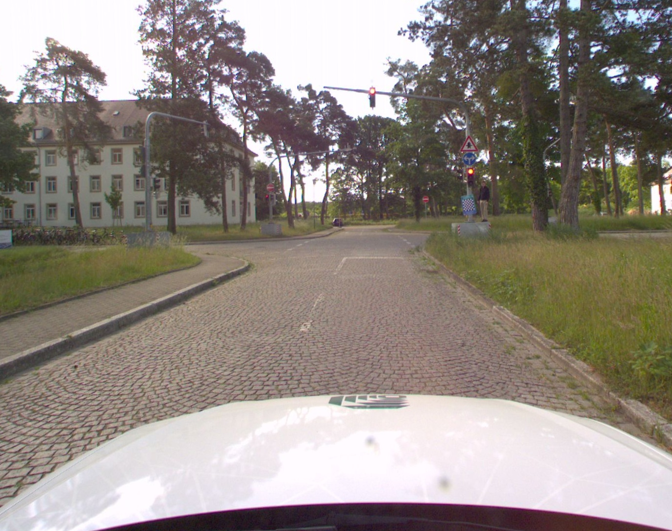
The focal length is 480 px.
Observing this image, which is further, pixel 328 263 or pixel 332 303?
pixel 328 263

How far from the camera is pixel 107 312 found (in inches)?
323

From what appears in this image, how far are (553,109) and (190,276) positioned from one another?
1986 centimetres

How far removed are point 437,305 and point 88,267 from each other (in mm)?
9668

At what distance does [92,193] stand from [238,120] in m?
34.5

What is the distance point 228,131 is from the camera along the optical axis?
36.7m

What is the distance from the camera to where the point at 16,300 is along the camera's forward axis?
834 centimetres

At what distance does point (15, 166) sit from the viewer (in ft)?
113

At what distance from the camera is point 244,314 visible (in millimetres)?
8022

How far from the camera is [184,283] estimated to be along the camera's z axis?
11566 mm

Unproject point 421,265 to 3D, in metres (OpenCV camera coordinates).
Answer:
(2.76, -0.01, 15.12)

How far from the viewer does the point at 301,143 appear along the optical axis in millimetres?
41182

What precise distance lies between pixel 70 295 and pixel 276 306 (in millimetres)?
4141

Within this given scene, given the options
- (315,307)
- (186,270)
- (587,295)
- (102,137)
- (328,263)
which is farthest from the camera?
(102,137)

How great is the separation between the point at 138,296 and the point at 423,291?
568cm

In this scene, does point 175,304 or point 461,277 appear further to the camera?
point 461,277

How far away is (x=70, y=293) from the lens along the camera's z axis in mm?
9547

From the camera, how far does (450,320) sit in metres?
7.18

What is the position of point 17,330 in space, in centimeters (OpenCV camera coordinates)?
(-435, 85, 692)

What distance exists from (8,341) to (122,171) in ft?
204

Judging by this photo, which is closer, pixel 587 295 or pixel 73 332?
pixel 587 295

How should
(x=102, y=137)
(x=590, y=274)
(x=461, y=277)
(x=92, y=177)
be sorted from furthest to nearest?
(x=92, y=177), (x=102, y=137), (x=461, y=277), (x=590, y=274)

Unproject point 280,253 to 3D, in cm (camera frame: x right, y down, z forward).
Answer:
(-247, -61, 2200)
